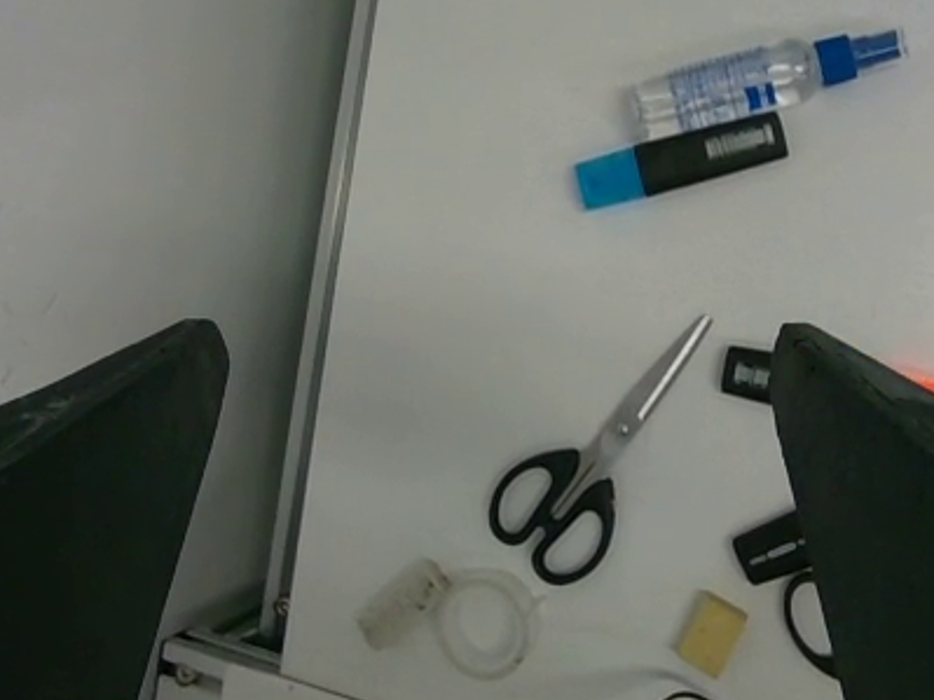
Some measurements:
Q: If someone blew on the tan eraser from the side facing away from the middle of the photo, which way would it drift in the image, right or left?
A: left
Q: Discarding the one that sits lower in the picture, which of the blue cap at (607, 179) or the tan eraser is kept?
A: the blue cap
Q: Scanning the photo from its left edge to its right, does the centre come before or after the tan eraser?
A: before
